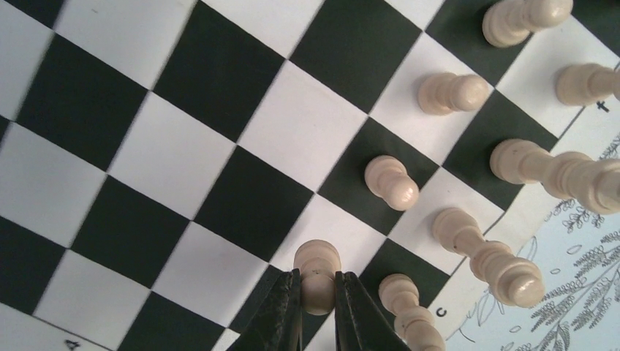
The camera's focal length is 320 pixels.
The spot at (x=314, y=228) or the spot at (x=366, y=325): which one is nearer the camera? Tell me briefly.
The spot at (x=366, y=325), it seems.
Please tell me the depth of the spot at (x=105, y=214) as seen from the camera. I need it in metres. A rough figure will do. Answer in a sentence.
That's 0.13 metres.
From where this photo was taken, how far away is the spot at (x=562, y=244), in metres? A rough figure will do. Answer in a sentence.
I'd estimate 0.14 metres.
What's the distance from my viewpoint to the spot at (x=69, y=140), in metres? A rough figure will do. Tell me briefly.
Estimated at 0.12 metres.
